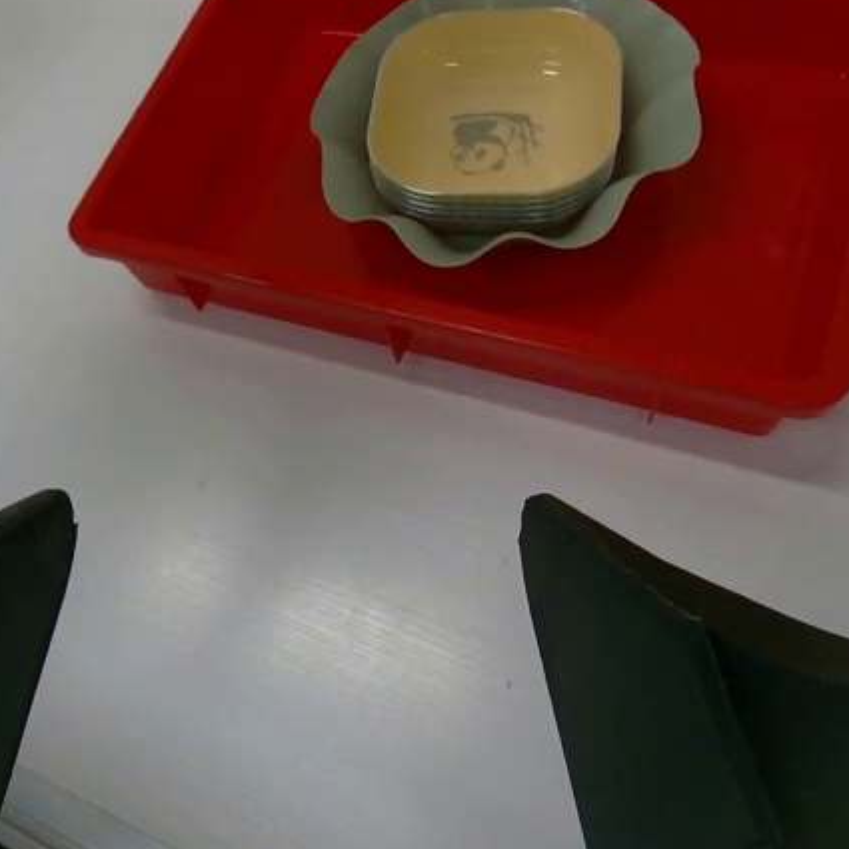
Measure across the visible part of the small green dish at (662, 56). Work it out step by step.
True span ≈ 21.3 cm
Edge pixels: (320, 142), (693, 86)
Apparent span = √((693 − 320)² + (142 − 86)²) = 377 px
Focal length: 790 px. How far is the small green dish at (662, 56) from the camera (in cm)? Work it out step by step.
Depth = focal length × true span / apparent span = 790 × 21.3 / 377 = 44.6 cm
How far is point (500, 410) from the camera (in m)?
0.451
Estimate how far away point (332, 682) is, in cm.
41.2
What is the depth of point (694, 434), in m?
0.417
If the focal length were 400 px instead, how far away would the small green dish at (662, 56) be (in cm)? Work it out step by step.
Depth = focal length × true span / apparent span = 400 × 21.3 / 377 = 22.6 cm
